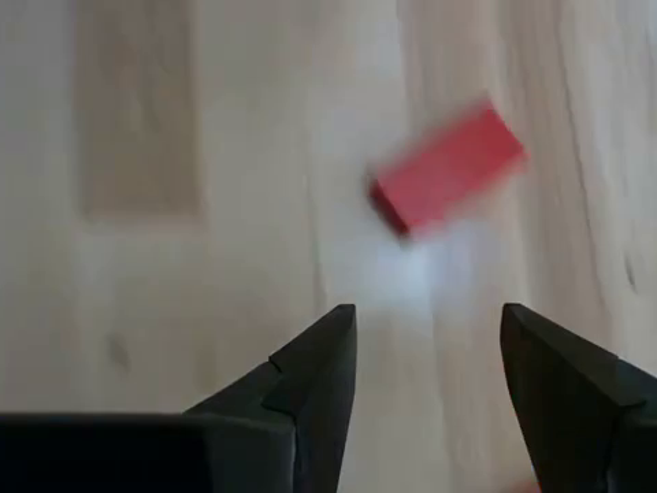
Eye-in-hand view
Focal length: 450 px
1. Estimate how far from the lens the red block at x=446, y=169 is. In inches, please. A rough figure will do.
7 in
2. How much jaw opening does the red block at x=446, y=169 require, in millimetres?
30 mm
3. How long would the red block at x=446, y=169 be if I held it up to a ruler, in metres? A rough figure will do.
0.06 m
